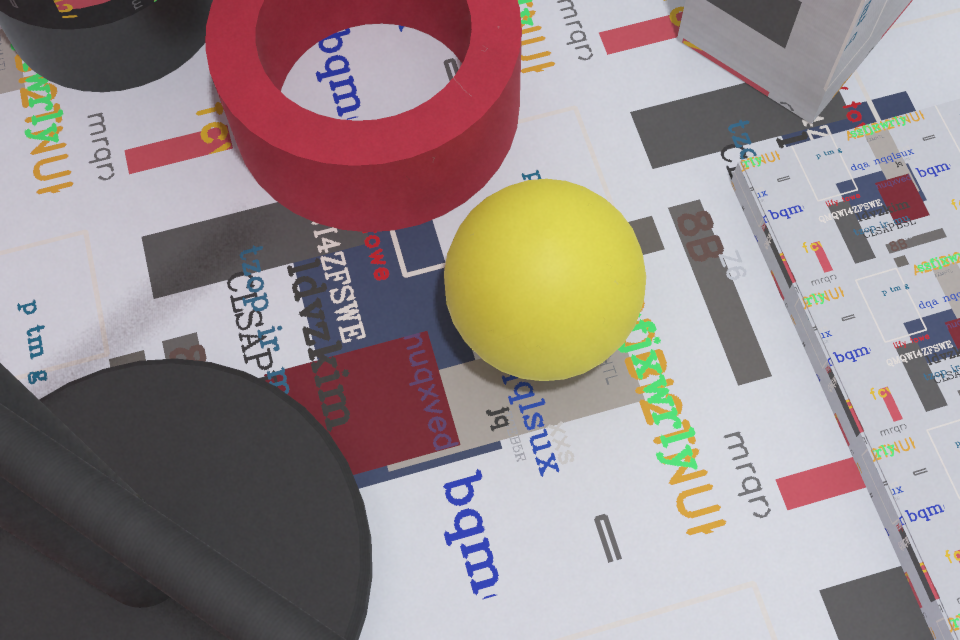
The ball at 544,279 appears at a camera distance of 15 inches.
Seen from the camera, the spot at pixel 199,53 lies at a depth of 19 inches.
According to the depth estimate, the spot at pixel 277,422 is 16 inches from the camera.
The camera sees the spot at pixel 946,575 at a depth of 15 inches.
